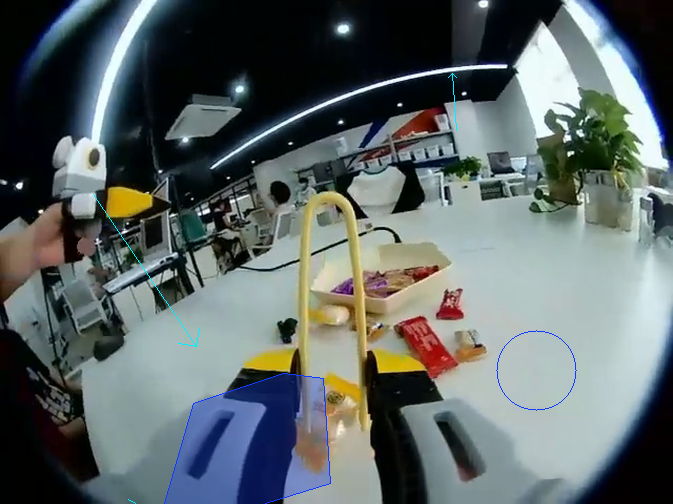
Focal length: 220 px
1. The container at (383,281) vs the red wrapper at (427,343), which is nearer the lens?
Depth-wise, of the container at (383,281) and the red wrapper at (427,343), the nearer is the red wrapper.
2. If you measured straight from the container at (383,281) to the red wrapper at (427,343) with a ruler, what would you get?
The 3D distance between the container at (383,281) and the red wrapper at (427,343) comes to 0.4 ft.
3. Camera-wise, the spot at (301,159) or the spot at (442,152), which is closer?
Measured from the camera, the closer of the spot at (301,159) and the spot at (442,152) is the spot at (442,152).
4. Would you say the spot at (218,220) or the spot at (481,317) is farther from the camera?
Out of the spot at (218,220) and the spot at (481,317), the one further from the camera is the spot at (218,220).
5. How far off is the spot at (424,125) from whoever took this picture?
The spot at (424,125) lies at roughly 13.3 ft from the camera.
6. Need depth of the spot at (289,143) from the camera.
The camera is separated from the spot at (289,143) by 16.8 ft.
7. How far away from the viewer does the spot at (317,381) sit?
The depth of the spot at (317,381) is 0.6 ft.
